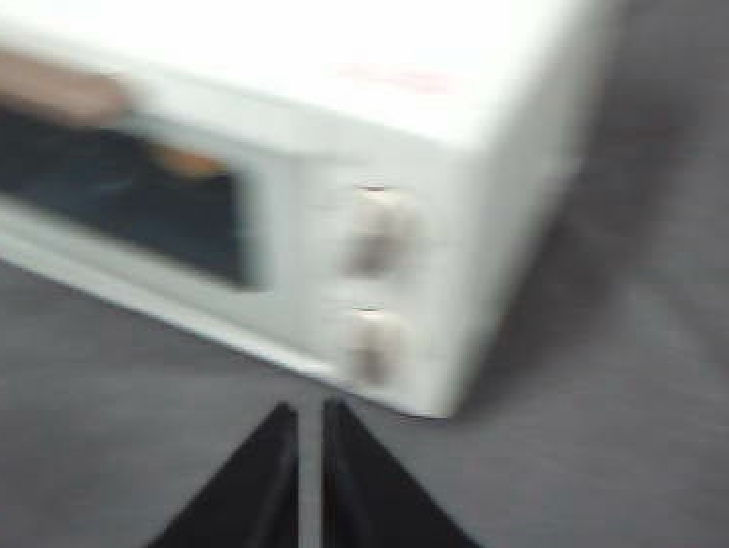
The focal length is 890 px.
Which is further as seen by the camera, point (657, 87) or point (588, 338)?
point (657, 87)

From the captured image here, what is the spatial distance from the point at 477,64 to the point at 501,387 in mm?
202

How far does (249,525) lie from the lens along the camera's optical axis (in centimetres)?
8.8

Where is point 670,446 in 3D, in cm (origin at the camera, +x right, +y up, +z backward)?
(15.2, -8.5, -46.1)

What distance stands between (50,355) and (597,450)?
297 millimetres

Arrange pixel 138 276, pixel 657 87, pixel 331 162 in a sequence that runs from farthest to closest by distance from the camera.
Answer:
pixel 657 87 > pixel 138 276 > pixel 331 162

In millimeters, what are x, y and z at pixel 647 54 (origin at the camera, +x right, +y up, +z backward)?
(212, 166, -677)

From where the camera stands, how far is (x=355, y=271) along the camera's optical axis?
13.95 inches

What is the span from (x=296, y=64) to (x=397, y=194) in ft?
0.211

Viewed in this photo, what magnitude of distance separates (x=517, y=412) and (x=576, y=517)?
0.060m

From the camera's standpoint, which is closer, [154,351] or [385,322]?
[385,322]

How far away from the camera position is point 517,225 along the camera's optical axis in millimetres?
458

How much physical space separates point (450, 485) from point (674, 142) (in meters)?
0.303

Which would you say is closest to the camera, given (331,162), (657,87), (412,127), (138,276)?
(412,127)

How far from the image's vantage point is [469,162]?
1.035 ft

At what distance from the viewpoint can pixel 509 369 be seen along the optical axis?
0.491 metres

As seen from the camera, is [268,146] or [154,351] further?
[154,351]

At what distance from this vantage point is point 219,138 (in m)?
0.362

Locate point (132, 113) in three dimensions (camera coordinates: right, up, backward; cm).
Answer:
(-10.0, 6.9, -37.3)

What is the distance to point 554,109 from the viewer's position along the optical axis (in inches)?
17.10

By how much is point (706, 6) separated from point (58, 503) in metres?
0.602

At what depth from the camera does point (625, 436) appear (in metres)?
0.465

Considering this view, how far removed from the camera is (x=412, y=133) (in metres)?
0.315
